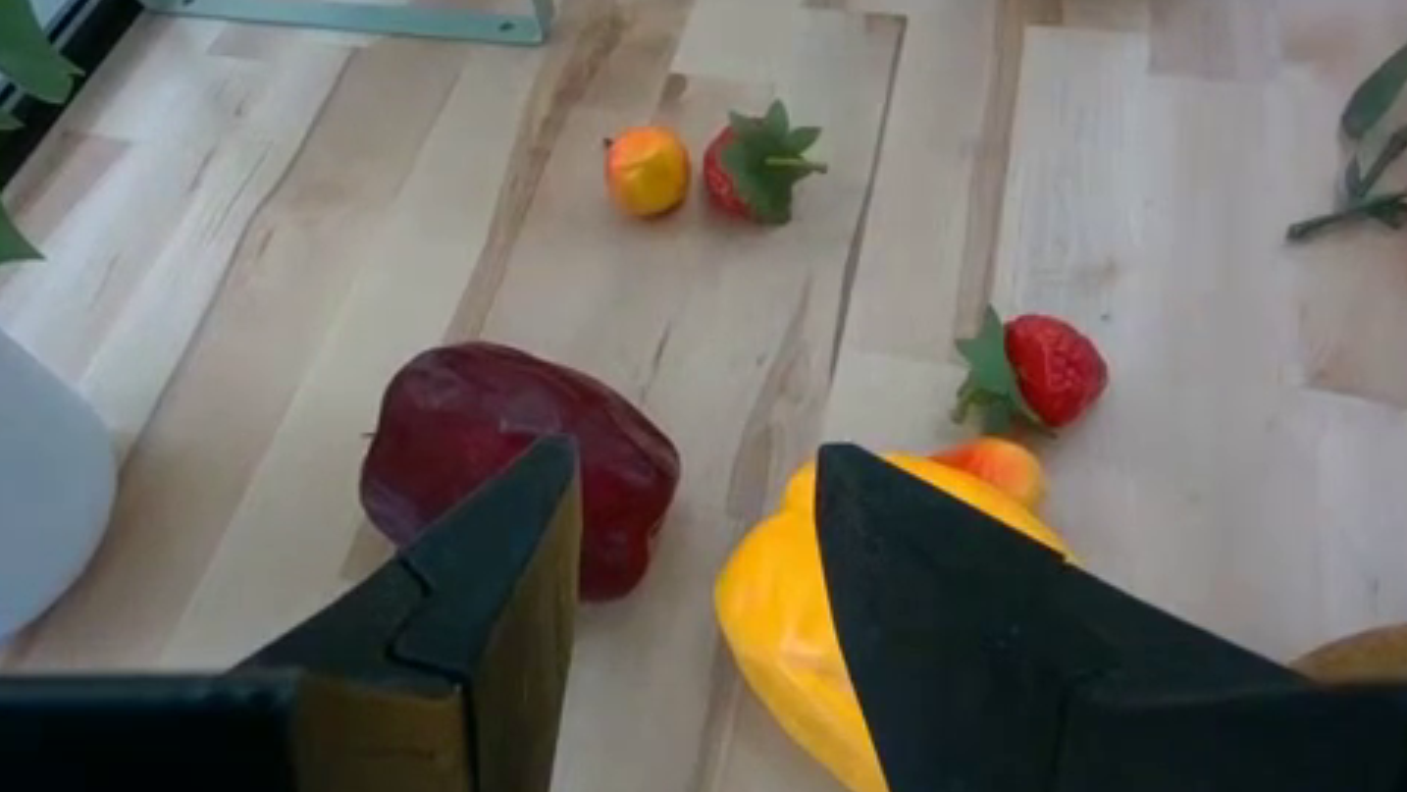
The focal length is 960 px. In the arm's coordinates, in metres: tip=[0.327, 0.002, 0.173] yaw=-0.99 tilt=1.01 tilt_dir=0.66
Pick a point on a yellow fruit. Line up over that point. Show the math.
Yellow fruit: pixel (793, 619)
Going straight down, the gripper lands at: (730, 784)
Offset right in the picture ~ 0.015 m
Offset up in the picture ~ 0.020 m
Picture right, in the arm's axes = (cos(yaw), sin(yaw)) = (cos(-0.99), sin(-0.99)) = (0.549, -0.836)
Picture up, in the arm's axes = (-sin(yaw), cos(yaw)) = (0.836, 0.549)
Move = offset right * picture right + offset up * picture up = 0.015 * (0.549, -0.836) + 0.020 * (0.836, 0.549) = (0.025, -0.002) m
Target = tip + move = (0.327, 0.002) + (0.025, -0.002) = (0.352, 0.000) m
Distance to move = sqrt(0.025**2 + (-0.002)**2) = 0.025 m
Lined up already (within 0.02 m)? 0.025 >= 0.02, so no
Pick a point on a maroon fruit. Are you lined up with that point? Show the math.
Maroon fruit: pixel (457, 416)
Going straight down, the gripper lands at: (730, 784)
Offset right in the picture ~ -0.062 m
Offset up in the picture ~ 0.074 m
Picture right, in the arm's axes = (cos(yaw), sin(yaw)) = (cos(-0.99), sin(-0.99)) = (0.549, -0.836)
Picture up, in the arm's axes = (-sin(yaw), cos(yaw)) = (0.836, 0.549)
Move = offset right * picture right + offset up * picture up = -0.062 * (0.549, -0.836) + 0.074 * (0.836, 0.549) = (0.028, 0.092) m
Target = tip + move = (0.327, 0.002) + (0.028, 0.092) = (0.355, 0.094) m
Distance to move = sqrt(0.028**2 + 0.092**2) = 0.096 m
Lined up (within 0.02 m)? 0.096 >= 0.02, so no
